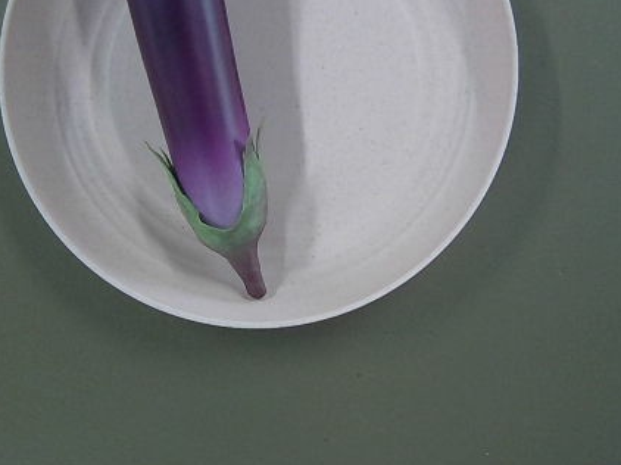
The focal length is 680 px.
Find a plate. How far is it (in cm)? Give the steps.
Pixel: (371, 19)
Endpoints: (0, 98), (514, 98)
Size in pixels = 514 − 0 = 514 px
Actual size ≈ 22.5 cm
Distance = focal length × actual size / size in pixels = 680 × 22.5 / 514 = 29.8 cm
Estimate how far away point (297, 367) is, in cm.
32.4
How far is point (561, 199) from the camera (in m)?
0.324
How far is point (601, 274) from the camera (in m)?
0.323
